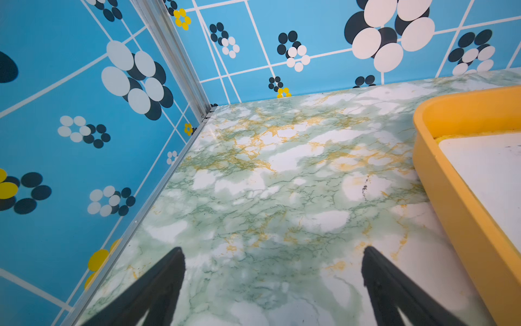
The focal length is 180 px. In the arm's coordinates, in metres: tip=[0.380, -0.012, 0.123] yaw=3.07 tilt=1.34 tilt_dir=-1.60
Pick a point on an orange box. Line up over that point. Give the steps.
Orange box: at (482, 112)
Spot straight below the gripper: (294, 310)
Error right in the picture ≈ 0.246 m
Error up in the picture ≈ 0.152 m
Picture right, in the arm's axes = (cos(yaw), sin(yaw)) = (cos(3.07), sin(3.07)) = (-0.997, 0.072)
Picture up, in the arm's axes = (-sin(yaw), cos(yaw)) = (-0.072, -0.997)
Move = error right × picture right + error up × picture up = 0.246 × (-0.997, 0.072) + 0.152 × (-0.072, -0.997) = (-0.256, -0.134) m
New position = tip + move = (0.380, -0.012) + (-0.256, -0.134) = (0.124, -0.146) m
Length of the move = √((-0.256)² + (-0.134)²) = 0.289 m
Lined up before the move (within 0.02 m)? 0.289 ≥ 0.02, so no
